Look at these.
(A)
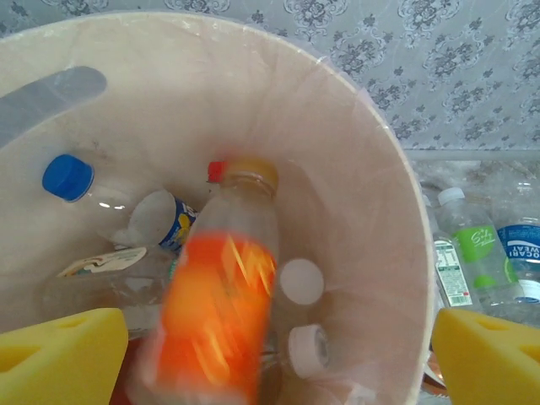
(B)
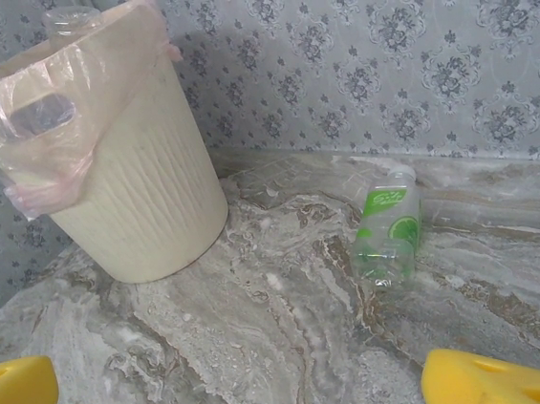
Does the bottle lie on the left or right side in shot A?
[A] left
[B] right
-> [A] left
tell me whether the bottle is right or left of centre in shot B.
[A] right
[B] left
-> [A] right
